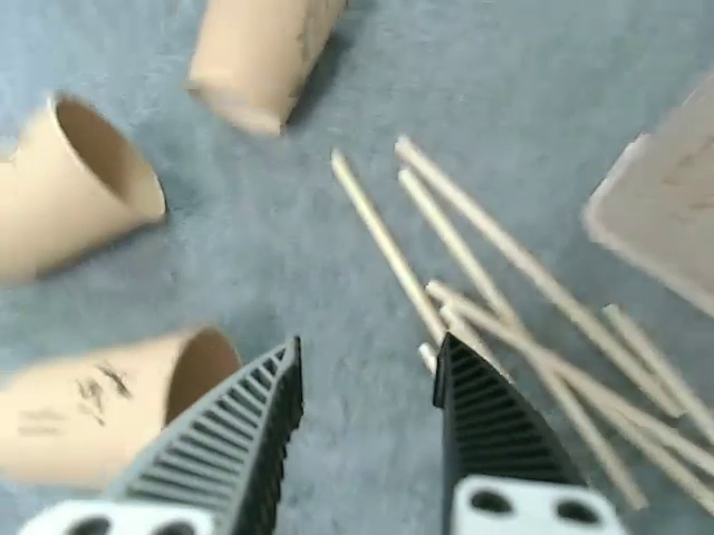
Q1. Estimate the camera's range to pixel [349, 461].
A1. Around 0.243 meters.

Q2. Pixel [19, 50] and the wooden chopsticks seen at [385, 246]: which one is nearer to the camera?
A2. The wooden chopsticks seen at [385, 246].

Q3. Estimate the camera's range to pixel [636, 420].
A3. Around 0.231 meters.

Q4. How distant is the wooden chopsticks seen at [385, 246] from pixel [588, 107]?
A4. Around 0.137 meters.

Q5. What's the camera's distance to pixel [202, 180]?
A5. Around 0.289 meters.

